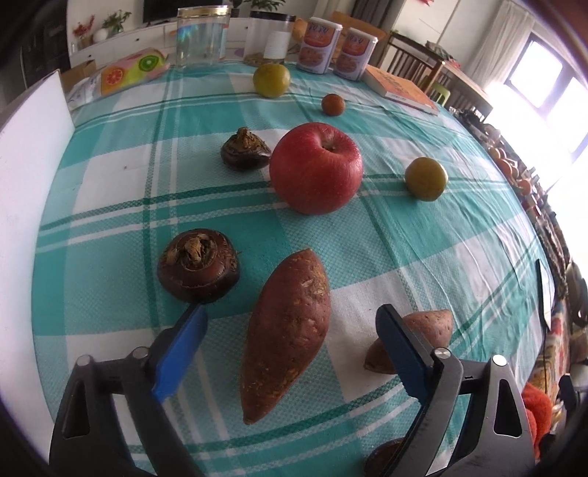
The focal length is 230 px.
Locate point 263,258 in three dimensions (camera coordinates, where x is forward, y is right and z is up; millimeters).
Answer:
(149, -18, -10)

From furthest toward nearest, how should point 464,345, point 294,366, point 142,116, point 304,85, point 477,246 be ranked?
point 304,85 → point 477,246 → point 142,116 → point 464,345 → point 294,366

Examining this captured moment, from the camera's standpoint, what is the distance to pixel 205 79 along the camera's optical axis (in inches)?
10.34

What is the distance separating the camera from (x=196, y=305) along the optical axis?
0.106 m

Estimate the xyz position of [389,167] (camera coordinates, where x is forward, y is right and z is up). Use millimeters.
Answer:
(236, 114, 88)

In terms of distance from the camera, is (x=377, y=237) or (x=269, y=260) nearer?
(x=269, y=260)

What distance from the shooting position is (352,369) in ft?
0.411

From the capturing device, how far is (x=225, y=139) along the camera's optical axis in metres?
0.199

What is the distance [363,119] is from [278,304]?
0.303 meters

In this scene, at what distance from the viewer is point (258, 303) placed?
111 mm

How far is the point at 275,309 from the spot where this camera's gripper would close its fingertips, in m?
0.030

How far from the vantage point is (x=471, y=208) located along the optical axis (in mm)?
257

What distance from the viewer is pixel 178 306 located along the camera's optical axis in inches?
4.77

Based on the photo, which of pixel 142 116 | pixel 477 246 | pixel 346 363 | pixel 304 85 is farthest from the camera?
pixel 304 85

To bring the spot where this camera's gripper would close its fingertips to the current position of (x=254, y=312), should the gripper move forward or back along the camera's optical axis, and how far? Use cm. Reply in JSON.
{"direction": "back", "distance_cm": 2.1}

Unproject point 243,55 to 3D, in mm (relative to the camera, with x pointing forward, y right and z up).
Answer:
(316, -90, 359)

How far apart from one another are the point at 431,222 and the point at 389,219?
64 mm

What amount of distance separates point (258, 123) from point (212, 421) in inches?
10.50

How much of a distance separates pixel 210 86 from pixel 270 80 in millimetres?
93

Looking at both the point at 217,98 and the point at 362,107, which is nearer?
the point at 217,98

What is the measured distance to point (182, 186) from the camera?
0.533 feet

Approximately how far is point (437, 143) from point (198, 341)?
1.515 ft

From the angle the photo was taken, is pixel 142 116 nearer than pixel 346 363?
No

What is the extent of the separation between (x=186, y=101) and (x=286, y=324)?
0.282 m

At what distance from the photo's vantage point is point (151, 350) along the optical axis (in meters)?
0.067

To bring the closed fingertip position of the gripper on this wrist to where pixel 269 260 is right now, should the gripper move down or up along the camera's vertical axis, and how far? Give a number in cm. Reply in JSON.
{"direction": "up", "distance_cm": 2.3}

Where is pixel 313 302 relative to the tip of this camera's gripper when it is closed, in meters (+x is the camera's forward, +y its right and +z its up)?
(-0.026, 0.011, 0.006)
